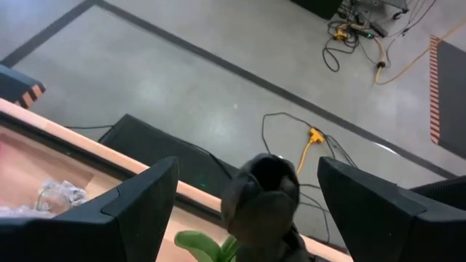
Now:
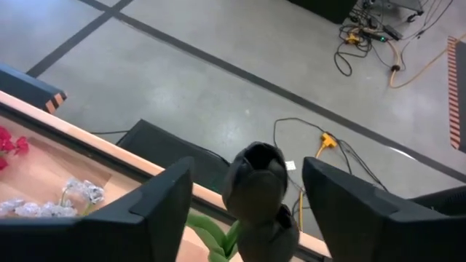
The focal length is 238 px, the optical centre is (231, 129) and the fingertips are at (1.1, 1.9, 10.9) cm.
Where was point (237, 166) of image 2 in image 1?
[243, 184]
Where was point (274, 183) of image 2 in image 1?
[287, 204]
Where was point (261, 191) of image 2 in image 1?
[271, 214]
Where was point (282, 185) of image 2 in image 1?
[294, 205]
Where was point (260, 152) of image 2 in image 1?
[269, 167]
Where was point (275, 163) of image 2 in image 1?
[287, 181]
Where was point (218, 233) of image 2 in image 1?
[212, 249]
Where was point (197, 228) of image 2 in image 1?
[192, 249]
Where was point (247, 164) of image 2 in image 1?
[254, 183]
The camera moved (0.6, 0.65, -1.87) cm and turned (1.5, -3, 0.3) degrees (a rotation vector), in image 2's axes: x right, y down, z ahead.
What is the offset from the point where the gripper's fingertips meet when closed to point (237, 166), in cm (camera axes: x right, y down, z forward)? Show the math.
In image 1: (243, 184)
Lens distortion: small
Without the rotation = (243, 184) rotated by (-1.5, 3, -0.3) degrees = (256, 191)
Shift in y = 191 − 166 = 25 px
Pixels from centre = 191 − 129 = 62 px
Depth = (focal length × move down − pixels from centre × move ahead) ÷ shift = (238 × 0.65 − 62 × (-1.87)) ÷ 25 = (154.7 − (-115.94)) ÷ 25 = 270.64 ÷ 25 = 10.8 cm
Right of the camera = (x − centre x) × depth ÷ focal length = (237 − 231) × 10.8 ÷ 238 = 0.3 cm
Down from the camera = (y − centre y) × depth ÷ focal length = (166 − 129) × 10.8 ÷ 238 = 1.7 cm
Offset = (right, down, depth) − fingertips = (0.3, 1.7, 10.8) − (1.1, 1.9, 10.9) = (-0.8, -0.2, -0.1) cm
Would the fingertips close on that exact spot? yes
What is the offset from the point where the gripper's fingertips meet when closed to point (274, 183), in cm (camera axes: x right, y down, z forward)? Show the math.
In image 1: (287, 204)
Lens distortion: small
Without the rotation = (287, 204) rotated by (-1.5, 3, -0.3) degrees = (301, 212)
Shift in y = 212 − 183 = 29 px
Pixels from centre = 212 − 129 = 83 px
Depth = (focal length × move down − pixels from centre × move ahead) ÷ shift = (238 × 0.65 − 83 × (-1.87)) ÷ 29 = (154.7 − (-155.21)) ÷ 29 = 309.91 ÷ 29 = 10.7 cm
Right of the camera = (x − centre x) × depth ÷ focal length = (274 − 231) × 10.7 ÷ 238 = 1.9 cm
Down from the camera = (y − centre y) × depth ÷ focal length = (183 − 129) × 10.7 ÷ 238 = 2.4 cm
Offset = (right, down, depth) − fingertips = (1.9, 2.4, 10.7) − (1.1, 1.9, 10.9) = (0.8, 0.5, -0.2) cm
Would the fingertips close on that exact spot? yes
